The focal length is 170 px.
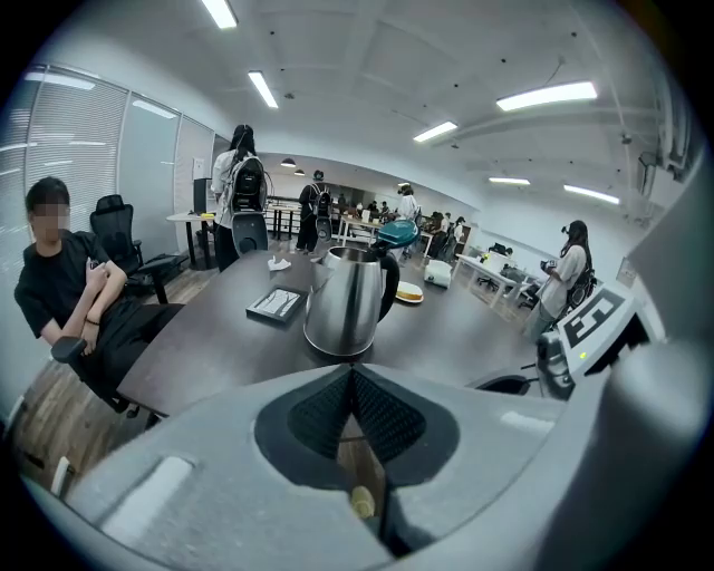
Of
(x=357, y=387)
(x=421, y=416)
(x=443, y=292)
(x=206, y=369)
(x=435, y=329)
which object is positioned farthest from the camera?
(x=443, y=292)

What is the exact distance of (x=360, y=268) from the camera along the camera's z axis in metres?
0.275

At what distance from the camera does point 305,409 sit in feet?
0.210

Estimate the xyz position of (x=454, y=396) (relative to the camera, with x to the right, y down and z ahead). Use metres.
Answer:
(0.042, 0.047, 0.060)

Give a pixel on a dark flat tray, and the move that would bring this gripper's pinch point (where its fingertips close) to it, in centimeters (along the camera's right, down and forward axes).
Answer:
[273, 303], offset (-23.4, -0.7, 32.4)

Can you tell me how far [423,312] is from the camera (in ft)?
1.868

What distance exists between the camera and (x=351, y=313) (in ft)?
0.960

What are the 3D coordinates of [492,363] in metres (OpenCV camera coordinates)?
(0.391, 0.219, 0.385)

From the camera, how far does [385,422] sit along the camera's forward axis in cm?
7.1

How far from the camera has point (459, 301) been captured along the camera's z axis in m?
0.723

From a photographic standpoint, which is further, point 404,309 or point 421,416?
point 404,309

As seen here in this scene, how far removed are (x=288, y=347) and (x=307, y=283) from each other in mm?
299

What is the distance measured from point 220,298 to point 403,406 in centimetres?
52.8

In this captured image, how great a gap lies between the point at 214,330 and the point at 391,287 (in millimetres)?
406

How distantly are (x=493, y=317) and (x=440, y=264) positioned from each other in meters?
0.387

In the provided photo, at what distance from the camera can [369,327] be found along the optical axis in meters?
0.322

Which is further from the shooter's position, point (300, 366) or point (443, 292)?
point (443, 292)

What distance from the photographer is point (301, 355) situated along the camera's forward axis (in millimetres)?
316
